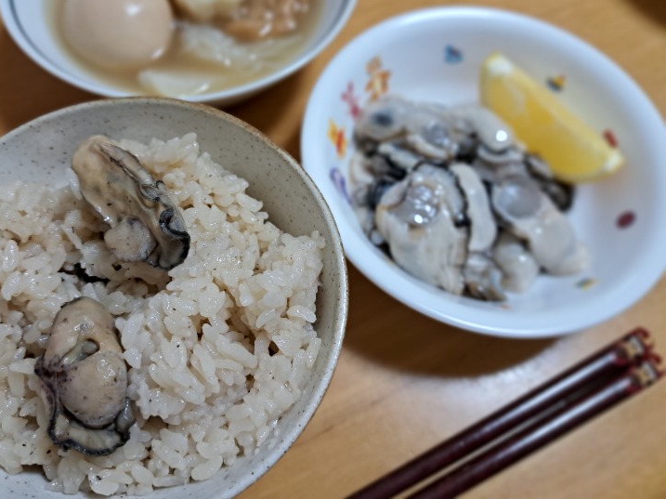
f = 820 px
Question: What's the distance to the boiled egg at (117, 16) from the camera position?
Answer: About 32.3 centimetres.

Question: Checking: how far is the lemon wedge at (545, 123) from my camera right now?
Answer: Approximately 32.6 centimetres.

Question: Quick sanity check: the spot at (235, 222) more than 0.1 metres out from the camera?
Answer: yes

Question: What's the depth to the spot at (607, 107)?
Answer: Somewhere near 33.1 centimetres.

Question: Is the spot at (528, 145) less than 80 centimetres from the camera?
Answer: yes

